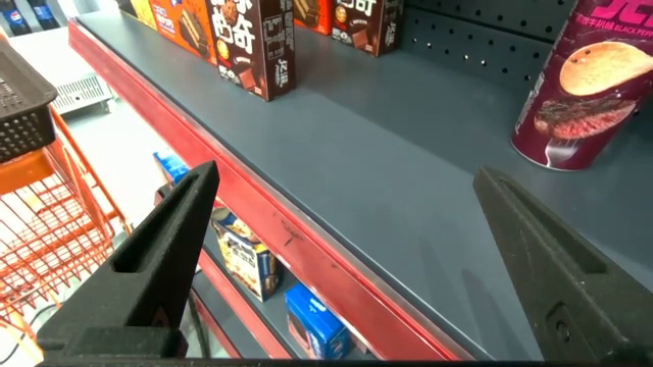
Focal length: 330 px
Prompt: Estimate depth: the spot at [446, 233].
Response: 0.258 metres

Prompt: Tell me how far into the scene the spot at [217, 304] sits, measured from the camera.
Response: 0.881 metres

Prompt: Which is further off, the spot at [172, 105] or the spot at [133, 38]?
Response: the spot at [133, 38]

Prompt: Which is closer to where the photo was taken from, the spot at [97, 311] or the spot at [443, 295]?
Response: the spot at [97, 311]

